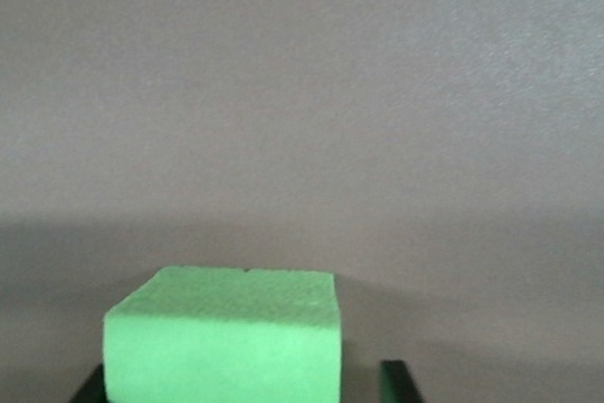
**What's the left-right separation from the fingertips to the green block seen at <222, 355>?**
left 5 mm

